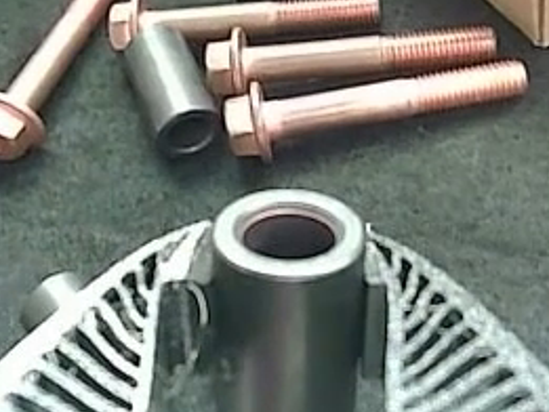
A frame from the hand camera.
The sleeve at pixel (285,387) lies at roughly 13 cm from the camera.
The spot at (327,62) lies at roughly 25 cm from the camera.
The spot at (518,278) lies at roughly 22 cm from the camera.
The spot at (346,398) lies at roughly 13 cm from the camera.
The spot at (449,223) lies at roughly 23 cm from the camera.
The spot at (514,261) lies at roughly 22 cm from the camera.
